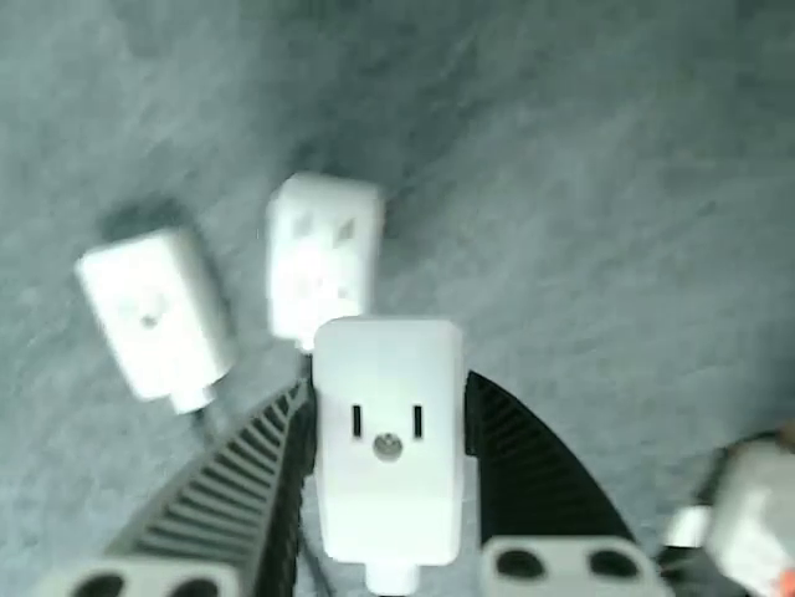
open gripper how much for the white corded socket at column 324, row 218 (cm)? 3.2 cm
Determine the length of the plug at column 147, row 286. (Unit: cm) 6.0 cm
